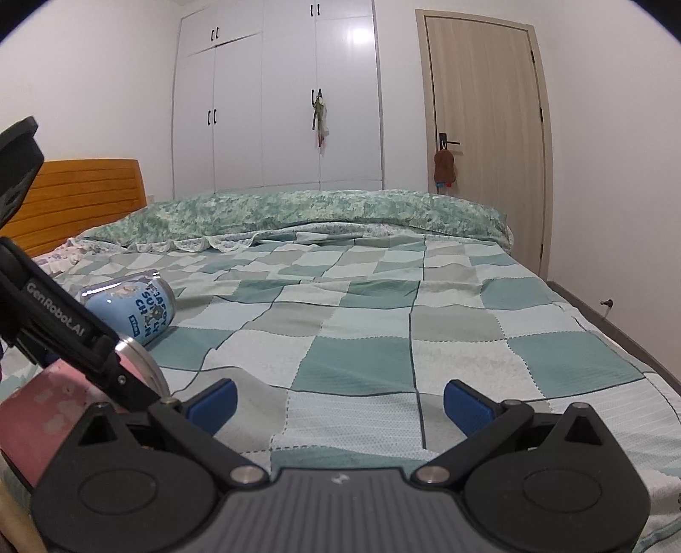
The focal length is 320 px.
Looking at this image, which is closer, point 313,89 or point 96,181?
point 96,181

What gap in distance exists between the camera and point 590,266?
1.473 meters

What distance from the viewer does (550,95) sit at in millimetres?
1553

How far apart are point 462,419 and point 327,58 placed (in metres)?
2.509

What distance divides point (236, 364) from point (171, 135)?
2816 millimetres

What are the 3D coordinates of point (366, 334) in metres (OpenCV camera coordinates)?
(0.023, 0.031, 0.342)

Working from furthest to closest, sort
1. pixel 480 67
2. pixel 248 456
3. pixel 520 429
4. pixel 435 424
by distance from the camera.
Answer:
1. pixel 480 67
2. pixel 435 424
3. pixel 248 456
4. pixel 520 429

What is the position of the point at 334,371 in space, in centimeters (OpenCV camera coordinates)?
(-0.9, 5.7, 27.0)

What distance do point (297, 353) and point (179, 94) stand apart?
115.08 inches

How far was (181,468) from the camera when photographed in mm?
52

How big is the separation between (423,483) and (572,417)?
2.20 inches

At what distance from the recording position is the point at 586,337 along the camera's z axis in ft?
0.838

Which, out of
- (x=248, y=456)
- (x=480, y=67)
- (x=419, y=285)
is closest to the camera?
(x=248, y=456)

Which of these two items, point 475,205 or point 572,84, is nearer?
point 475,205

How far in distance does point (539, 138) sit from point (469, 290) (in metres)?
2.111

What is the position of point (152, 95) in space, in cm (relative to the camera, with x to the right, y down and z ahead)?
(-158.7, -173.3, 180.4)

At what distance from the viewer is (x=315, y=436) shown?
186 mm

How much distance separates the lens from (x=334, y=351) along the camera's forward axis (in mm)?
311

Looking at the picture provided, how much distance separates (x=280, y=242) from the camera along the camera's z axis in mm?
941

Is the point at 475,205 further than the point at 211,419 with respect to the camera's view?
Yes

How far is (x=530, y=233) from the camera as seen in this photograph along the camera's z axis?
196.6 centimetres

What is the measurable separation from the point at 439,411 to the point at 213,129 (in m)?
2.670

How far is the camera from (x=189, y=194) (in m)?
2.324
